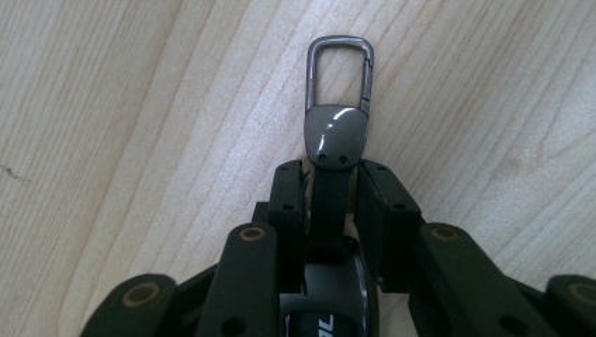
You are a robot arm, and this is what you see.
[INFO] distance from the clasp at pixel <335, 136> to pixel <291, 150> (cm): 2.8
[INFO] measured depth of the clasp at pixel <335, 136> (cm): 8.5
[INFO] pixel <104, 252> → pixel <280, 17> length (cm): 11.8
